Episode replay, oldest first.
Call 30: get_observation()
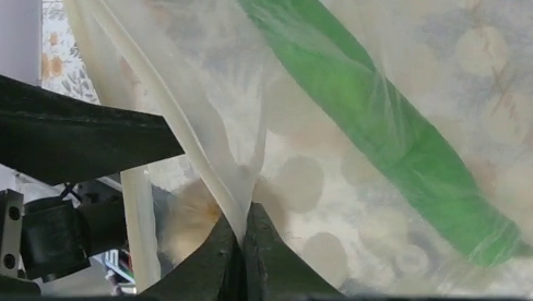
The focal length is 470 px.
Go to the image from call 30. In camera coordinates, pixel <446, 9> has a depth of 317 mm.
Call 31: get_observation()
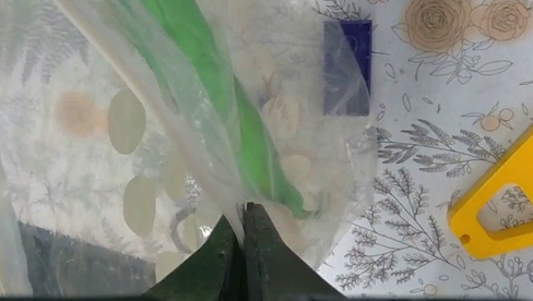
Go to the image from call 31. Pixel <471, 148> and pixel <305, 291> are 280 mm apart.
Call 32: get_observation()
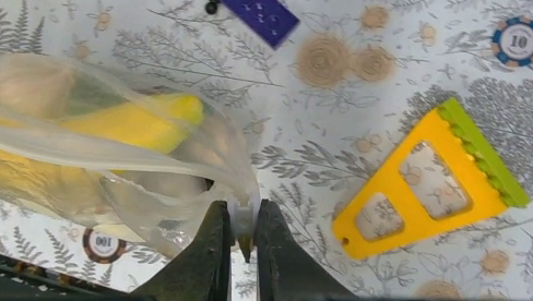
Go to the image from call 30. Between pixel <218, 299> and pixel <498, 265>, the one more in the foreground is pixel <218, 299>.
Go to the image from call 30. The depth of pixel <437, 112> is 314 mm.
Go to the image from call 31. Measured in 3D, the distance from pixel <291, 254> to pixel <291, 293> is 21 mm.
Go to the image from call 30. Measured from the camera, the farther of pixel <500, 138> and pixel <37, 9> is pixel <37, 9>.
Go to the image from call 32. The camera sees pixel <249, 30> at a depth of 405 mm.
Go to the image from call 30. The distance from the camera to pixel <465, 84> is 315 mm.
